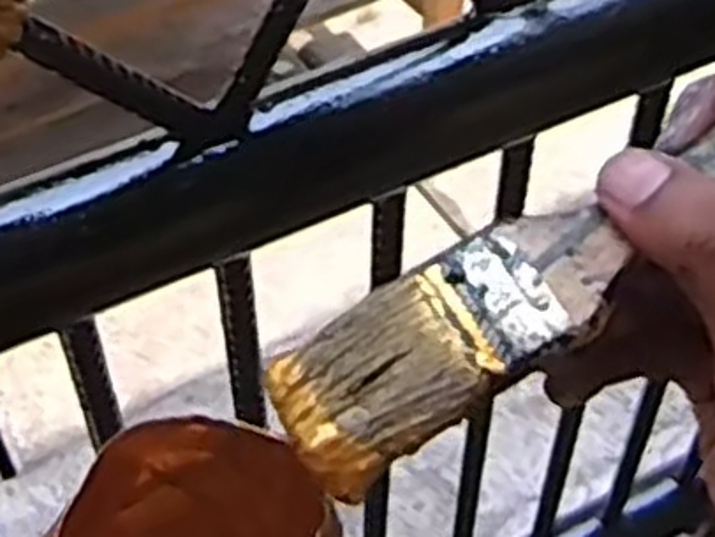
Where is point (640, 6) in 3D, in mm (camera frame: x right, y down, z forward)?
(97, -91, 414)

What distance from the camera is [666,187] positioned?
0.26 meters

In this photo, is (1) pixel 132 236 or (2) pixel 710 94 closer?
(2) pixel 710 94

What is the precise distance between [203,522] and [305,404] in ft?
0.27

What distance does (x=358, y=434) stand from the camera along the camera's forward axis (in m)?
0.26

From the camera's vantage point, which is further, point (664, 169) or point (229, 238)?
point (229, 238)

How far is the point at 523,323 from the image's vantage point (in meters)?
0.26

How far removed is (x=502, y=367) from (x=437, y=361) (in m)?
0.01

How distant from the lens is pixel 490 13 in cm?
39.7

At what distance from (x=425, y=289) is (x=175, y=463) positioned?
0.09 meters

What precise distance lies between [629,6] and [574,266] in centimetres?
17.4

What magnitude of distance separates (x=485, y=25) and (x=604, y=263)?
0.15 m

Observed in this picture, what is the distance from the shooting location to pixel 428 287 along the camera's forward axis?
0.888ft

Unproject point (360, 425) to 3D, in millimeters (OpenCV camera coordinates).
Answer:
(0, 35, 262)

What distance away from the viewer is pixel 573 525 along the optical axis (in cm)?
80.1

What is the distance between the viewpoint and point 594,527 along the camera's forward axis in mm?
790

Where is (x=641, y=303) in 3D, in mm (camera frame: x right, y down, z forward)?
(69, 9, 292)

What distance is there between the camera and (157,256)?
361 mm

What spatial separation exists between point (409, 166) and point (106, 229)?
10.6 cm

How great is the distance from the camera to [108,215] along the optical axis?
1.139 ft

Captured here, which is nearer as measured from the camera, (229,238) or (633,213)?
(633,213)
